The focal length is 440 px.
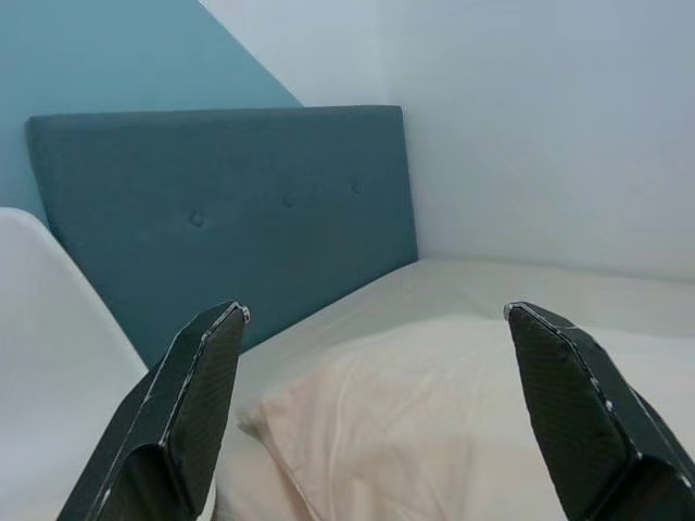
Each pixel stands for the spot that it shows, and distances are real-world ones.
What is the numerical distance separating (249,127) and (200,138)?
10.2cm

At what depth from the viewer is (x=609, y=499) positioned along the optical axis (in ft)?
0.230

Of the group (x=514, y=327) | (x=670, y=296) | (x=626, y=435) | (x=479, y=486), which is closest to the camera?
(x=626, y=435)

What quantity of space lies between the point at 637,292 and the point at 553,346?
930mm

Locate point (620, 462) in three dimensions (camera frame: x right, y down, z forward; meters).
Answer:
(0.042, 0.031, 0.068)

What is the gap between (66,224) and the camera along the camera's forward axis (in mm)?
713

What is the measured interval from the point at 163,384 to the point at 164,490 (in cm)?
1.6

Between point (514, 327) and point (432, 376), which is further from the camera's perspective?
point (432, 376)

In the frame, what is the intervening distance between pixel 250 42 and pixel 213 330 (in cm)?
102.0

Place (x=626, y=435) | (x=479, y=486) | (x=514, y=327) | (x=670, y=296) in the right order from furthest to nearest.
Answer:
(x=670, y=296), (x=479, y=486), (x=514, y=327), (x=626, y=435)

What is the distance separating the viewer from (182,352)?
0.268 ft

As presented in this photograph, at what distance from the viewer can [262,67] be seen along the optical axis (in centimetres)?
98.1

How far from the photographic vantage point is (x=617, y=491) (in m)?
0.069

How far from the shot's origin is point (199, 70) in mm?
886

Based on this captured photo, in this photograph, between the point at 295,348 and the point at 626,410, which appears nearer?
the point at 626,410

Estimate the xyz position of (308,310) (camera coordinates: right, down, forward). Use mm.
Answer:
(-94, 117, 1004)

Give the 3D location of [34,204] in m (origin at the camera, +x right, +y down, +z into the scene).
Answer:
(-0.529, -0.092, 0.735)

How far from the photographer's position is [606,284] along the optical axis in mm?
903

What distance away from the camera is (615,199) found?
0.889 metres

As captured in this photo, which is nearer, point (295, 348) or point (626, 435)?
point (626, 435)

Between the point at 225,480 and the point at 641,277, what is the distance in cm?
86.1

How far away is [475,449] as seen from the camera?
26.7 cm

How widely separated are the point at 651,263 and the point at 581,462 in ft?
3.200
